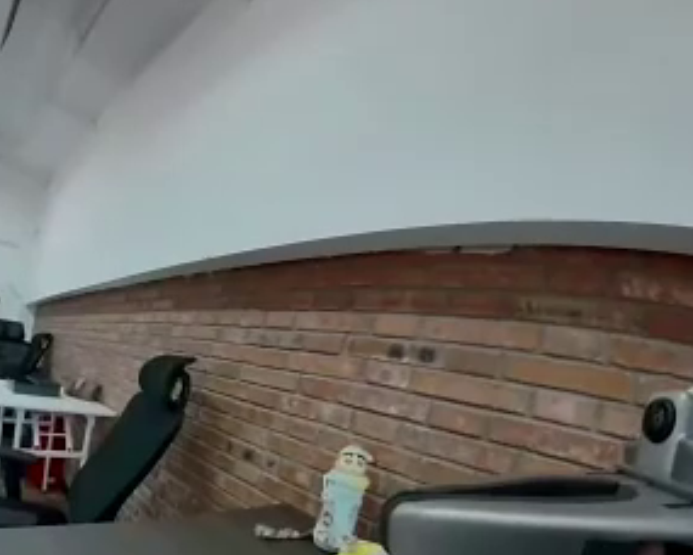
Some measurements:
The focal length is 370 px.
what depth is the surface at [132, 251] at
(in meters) around 1.539m
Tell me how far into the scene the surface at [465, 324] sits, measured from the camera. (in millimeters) around 805mm
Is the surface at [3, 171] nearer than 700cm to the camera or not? yes
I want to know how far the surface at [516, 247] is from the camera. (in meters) around 0.800m
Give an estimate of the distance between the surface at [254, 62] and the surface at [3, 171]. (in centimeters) around 403.2cm
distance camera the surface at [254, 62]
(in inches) around 54.8in
